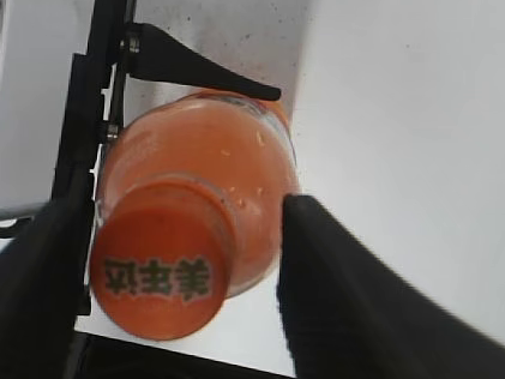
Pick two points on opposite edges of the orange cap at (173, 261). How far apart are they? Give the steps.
True span ~ 3.3 cm
Edges: (93, 254), (230, 267)
Apparent span = sqrt((230 - 93)**2 + (267 - 254)**2) = 138 px
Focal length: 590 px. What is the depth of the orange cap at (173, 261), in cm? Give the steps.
Depth = focal length * true span / apparent span = 590 * 3.3 / 138 = 14.1 cm
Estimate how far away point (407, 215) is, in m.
0.38
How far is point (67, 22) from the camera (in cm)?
20.6
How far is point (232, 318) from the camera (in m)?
0.41
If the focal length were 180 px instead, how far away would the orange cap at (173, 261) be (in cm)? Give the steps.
Depth = focal length * true span / apparent span = 180 * 3.3 / 138 = 4.3 cm
